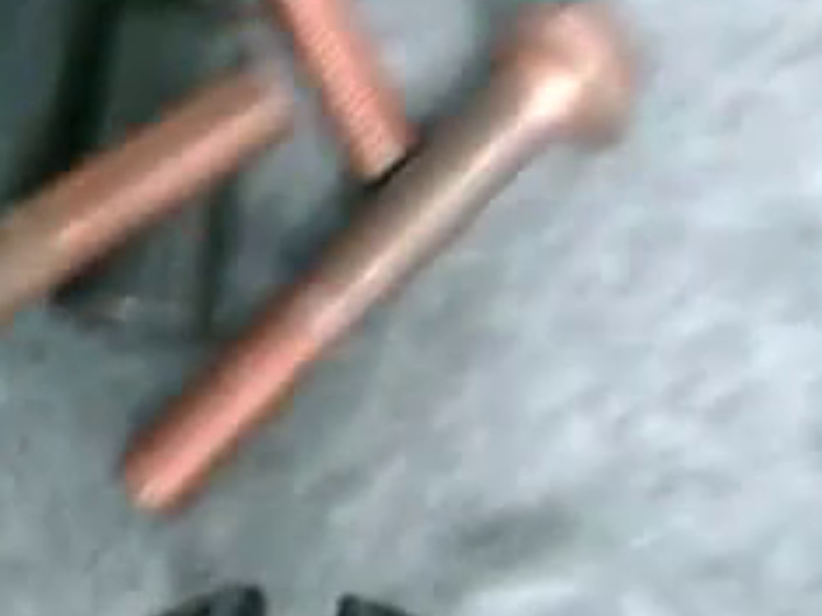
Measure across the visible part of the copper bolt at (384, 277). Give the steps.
Physical size ≈ 7.4 cm
Endpoints: (177, 505), (614, 27)
Size in the image = √((614 - 177)² + (505 - 27)²) = 648 px
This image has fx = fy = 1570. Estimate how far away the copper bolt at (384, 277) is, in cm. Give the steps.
Depth = focal length × physical size / size in the image = 1570 × 7.4 / 648 = 17.9 cm
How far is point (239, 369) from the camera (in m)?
0.175
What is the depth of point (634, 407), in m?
0.180
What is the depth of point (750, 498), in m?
0.177
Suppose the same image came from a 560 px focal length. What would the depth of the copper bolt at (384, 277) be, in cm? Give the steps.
Depth = focal length × physical size / size in the image = 560 × 7.4 / 648 = 6.4 cm
